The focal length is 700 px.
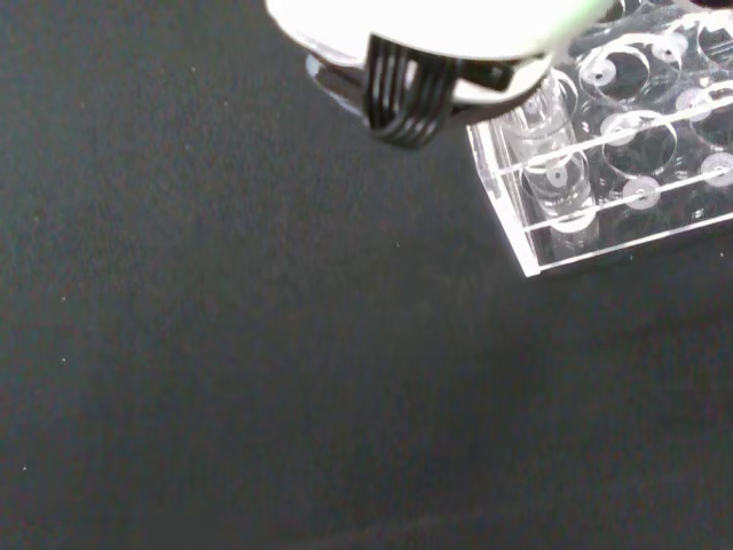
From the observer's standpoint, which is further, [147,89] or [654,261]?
[147,89]

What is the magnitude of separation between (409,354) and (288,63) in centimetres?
15.7

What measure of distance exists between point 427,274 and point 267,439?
9.4cm

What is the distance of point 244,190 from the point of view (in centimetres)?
32.3

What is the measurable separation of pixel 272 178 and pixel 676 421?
7.65 inches

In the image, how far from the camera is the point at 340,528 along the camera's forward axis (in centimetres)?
26.6

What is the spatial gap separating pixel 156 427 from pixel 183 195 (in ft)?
0.35

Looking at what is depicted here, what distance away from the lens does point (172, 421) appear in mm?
300

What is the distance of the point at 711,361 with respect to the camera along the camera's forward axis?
0.25 meters

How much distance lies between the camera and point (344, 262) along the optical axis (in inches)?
11.68

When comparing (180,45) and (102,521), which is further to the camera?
(180,45)

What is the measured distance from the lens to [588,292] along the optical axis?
10.40 inches

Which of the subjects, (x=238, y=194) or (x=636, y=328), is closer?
(x=636, y=328)

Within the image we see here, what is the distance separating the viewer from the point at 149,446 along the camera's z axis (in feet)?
0.98

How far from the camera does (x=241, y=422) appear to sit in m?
0.29

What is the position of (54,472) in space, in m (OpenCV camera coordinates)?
(-0.139, 0.087, 0.311)

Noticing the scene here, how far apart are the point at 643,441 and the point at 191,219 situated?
0.700 ft

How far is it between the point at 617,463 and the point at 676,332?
51 millimetres

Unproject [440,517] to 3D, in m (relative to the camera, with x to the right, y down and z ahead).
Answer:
(0.026, 0.089, 0.258)

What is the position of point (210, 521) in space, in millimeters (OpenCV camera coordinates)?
(-64, 99, 282)

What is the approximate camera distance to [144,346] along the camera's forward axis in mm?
314
